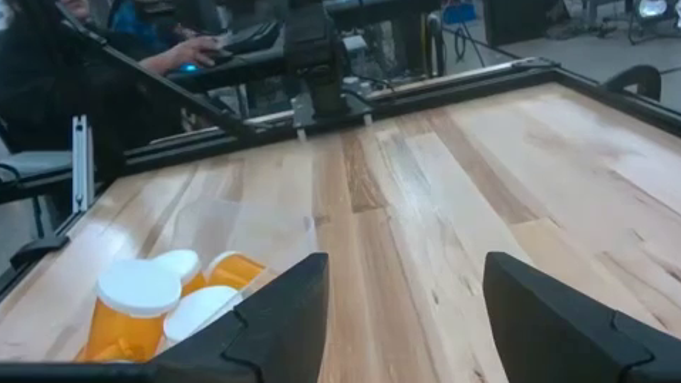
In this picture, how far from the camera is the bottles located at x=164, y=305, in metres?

0.269 metres

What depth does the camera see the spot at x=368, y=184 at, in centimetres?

54.2 centimetres

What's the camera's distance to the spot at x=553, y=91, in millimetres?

687 millimetres

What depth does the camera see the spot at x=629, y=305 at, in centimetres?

29.2 centimetres

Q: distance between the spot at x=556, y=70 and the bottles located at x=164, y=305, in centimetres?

69.0 centimetres

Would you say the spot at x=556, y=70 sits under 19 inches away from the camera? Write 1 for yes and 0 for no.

0

